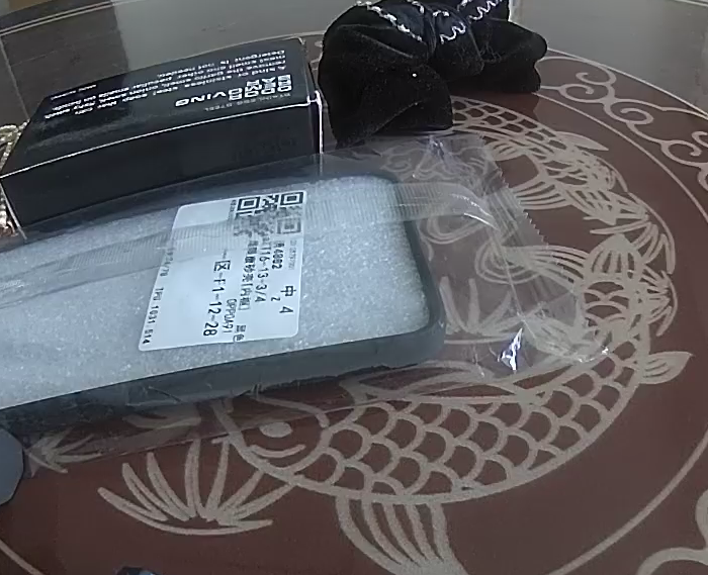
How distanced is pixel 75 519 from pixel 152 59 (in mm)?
262

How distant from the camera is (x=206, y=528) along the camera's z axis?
0.120 m

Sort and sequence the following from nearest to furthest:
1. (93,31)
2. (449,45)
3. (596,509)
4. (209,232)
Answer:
(596,509) → (209,232) → (449,45) → (93,31)

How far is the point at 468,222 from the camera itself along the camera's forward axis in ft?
0.594

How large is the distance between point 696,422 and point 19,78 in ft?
1.308

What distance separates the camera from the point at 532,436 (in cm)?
12.8

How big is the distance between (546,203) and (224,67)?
11.7 centimetres

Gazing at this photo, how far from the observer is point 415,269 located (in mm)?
152

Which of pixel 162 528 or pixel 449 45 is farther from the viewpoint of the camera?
pixel 449 45

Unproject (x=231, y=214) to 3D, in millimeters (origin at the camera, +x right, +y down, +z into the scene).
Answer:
(-35, -21, 176)

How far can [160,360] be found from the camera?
13.9cm

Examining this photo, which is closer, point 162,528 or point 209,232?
point 162,528

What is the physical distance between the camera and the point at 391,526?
0.382 ft

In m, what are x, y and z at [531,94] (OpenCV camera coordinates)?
(0.070, -0.082, 0.241)

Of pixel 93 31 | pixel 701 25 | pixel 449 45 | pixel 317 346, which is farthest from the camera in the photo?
pixel 93 31

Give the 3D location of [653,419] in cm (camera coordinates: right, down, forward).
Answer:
(6.8, 2.9, 12.7)

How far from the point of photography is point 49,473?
0.133m

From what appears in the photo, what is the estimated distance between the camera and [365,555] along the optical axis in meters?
0.112

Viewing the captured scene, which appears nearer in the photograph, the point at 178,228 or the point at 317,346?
the point at 317,346

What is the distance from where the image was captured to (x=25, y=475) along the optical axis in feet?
0.438

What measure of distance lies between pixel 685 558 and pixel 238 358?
0.105m

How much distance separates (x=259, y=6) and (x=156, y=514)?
32.1 cm

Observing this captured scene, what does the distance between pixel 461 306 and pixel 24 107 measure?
0.275 meters
